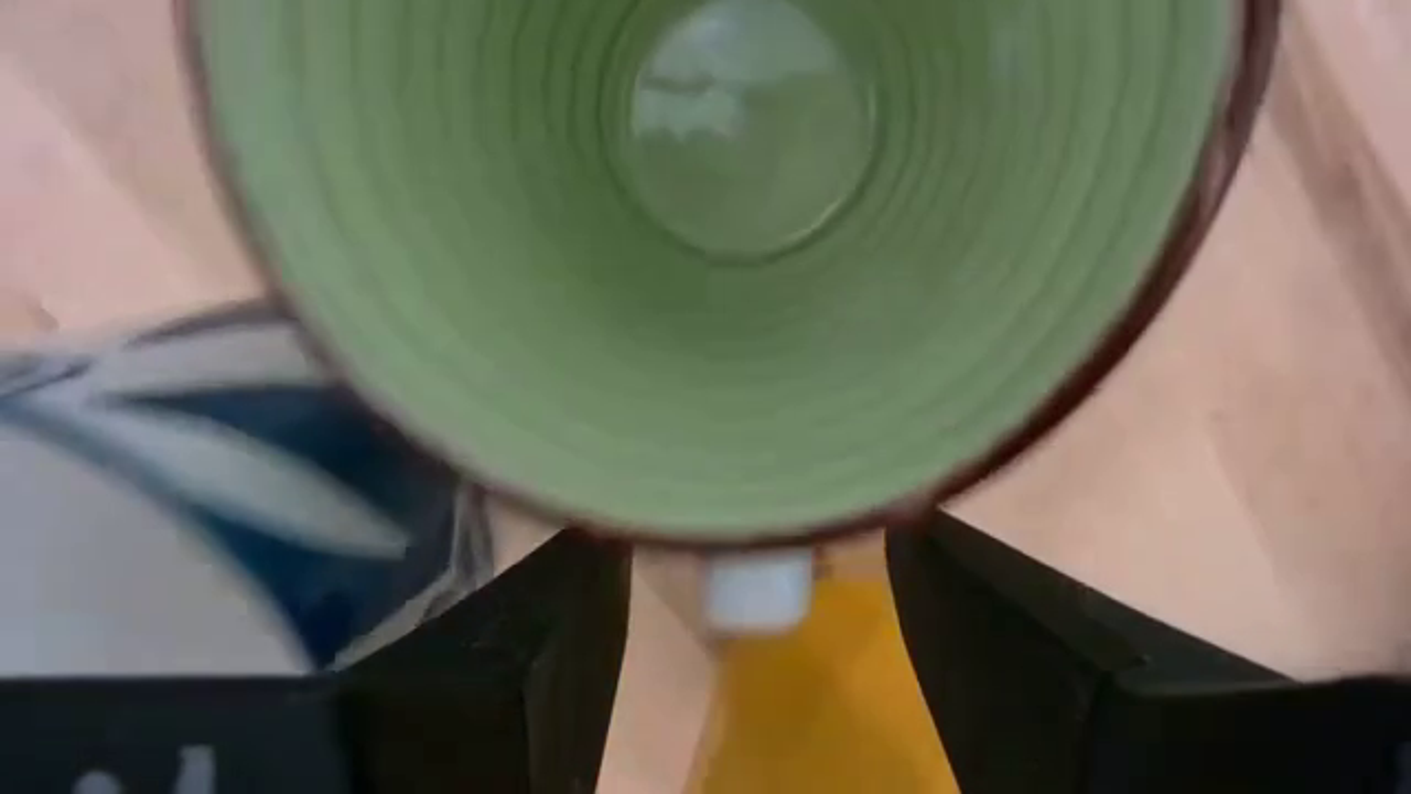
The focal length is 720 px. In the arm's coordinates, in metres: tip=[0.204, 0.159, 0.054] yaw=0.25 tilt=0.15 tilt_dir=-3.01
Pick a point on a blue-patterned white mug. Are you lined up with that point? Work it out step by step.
Blue-patterned white mug: pixel (237, 537)
Spot straight below the gripper: (784, 383)
Gap right in the picture ≈ -0.059 m
Gap up in the picture ≈ 0.013 m (measured in the arm's xy plane; from this camera angle, the point appears below the landing spot)
Picture right, in the arm's axes = (cos(yaw), sin(yaw)) = (cos(0.25), sin(0.25)) = (0.969, 0.247)
Picture up, in the arm's axes = (-sin(yaw), cos(yaw)) = (-0.247, 0.969)
Move = gap right × picture right + gap up × picture up = -0.059 × (0.969, 0.247) + 0.013 × (-0.247, 0.969) = (-0.060, -0.002) m
Target = tip + move = (0.204, 0.159) + (-0.060, -0.002) = (0.144, 0.157) m
Distance to move = √((-0.060)² + (-0.002)²) = 0.060 m
Lined up (within 0.02 m)? 0.060 ≥ 0.02, so no
